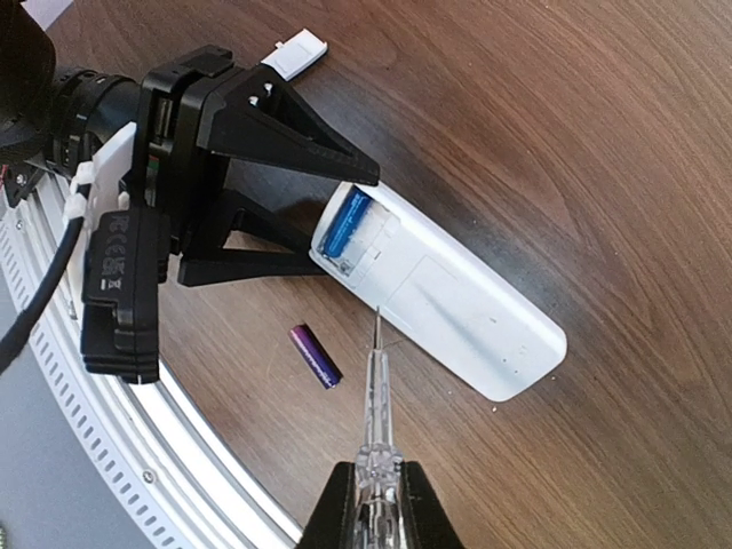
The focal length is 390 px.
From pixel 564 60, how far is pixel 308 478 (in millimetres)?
357

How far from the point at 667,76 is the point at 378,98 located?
0.833ft

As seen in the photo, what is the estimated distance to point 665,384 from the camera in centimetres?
21.1

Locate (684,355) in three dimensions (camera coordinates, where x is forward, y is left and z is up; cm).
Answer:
(21.2, -22.5, -6.0)

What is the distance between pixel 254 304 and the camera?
0.246 meters

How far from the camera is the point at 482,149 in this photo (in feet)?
0.796

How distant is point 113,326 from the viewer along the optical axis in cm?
8.8

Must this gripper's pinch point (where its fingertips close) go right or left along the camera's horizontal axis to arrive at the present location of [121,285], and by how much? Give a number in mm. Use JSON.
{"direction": "left", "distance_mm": 69}

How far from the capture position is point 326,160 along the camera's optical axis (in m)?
0.151

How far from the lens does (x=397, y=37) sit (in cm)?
25.9

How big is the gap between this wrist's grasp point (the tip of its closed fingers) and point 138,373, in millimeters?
74

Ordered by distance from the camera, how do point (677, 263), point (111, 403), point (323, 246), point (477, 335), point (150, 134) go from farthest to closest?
1. point (111, 403)
2. point (677, 263)
3. point (323, 246)
4. point (477, 335)
5. point (150, 134)

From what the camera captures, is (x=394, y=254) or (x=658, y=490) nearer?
(x=394, y=254)

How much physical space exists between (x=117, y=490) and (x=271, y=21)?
1.355ft

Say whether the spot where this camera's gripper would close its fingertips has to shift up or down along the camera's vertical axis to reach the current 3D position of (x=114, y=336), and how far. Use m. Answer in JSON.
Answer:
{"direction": "up", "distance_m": 0.038}

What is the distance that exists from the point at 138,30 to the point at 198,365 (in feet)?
1.098

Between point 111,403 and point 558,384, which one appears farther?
point 111,403

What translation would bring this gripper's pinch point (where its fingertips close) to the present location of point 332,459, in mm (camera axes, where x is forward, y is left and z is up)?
(138, 27, -66)

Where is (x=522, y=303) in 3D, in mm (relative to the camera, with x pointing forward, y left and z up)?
(162, -66, -14)

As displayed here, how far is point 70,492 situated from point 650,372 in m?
0.489

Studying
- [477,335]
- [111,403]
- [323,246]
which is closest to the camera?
[477,335]

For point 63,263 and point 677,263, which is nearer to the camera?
point 63,263

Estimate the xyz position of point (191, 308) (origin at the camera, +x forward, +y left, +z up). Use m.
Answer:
(0.251, 0.126, -0.025)

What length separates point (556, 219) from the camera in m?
0.233

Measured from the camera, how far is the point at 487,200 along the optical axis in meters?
0.238

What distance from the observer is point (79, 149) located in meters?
0.133

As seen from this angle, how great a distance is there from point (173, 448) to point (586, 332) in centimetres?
29.9
